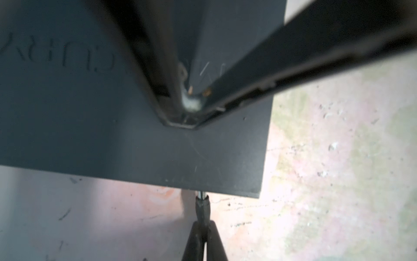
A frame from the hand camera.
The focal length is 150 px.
<question>In this image, which is closer: point [32, 159] or point [118, 207]?
(A) point [32, 159] (B) point [118, 207]</question>
<answer>(A)</answer>
<question>Which object lies further away from the lens, point [56, 33] or point [103, 239]?
(A) point [56, 33] (B) point [103, 239]</question>
<answer>(B)</answer>
<question>Distance from point [103, 239] to point [56, 33]?
(A) 22.3 cm (B) 11.4 cm</question>
<answer>(B)</answer>
<question>In this picture, how far from the camera is point [129, 221]?
(A) 6.4 cm (B) 9.6 cm (C) 14.4 cm</question>
<answer>(B)</answer>
<question>For the log: distance between point [176, 148] and point [32, 159]?
(A) 11.6 cm (B) 4.6 cm (C) 7.3 cm (D) 18.3 cm</question>
<answer>(C)</answer>
<question>Point [339, 99] is less than 20 cm from camera, true?
(A) No (B) Yes</question>
<answer>(B)</answer>
<question>Point [176, 148]: more than 10 cm from the lens or not?
(A) No (B) Yes</question>
<answer>(A)</answer>
